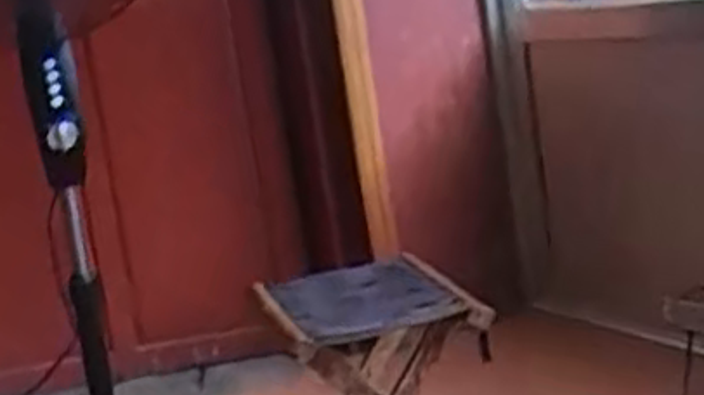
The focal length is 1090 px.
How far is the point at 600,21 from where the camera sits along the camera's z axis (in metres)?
1.994

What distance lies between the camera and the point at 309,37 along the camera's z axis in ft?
5.833

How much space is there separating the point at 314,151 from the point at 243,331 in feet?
1.248

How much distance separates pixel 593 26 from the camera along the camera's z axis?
202.1 cm

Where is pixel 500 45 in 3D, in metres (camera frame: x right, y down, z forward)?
(0.266, -0.273, 1.946)

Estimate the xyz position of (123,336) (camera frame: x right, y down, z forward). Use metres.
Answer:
(-0.433, 0.264, 2.105)

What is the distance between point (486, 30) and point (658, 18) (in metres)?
0.299

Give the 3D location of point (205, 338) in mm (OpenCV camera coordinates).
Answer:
(-273, 263, 2067)

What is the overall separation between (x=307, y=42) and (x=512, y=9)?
0.353m

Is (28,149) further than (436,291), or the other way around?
(28,149)

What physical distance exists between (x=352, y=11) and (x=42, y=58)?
0.475 metres

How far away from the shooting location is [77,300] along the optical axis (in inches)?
66.32

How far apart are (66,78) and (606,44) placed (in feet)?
3.380

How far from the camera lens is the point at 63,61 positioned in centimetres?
145.9

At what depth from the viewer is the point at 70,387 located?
2.028 m

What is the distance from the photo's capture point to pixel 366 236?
1.890 m

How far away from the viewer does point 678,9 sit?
1.810m

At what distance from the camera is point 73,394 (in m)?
2.022

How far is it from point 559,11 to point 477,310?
3.250ft
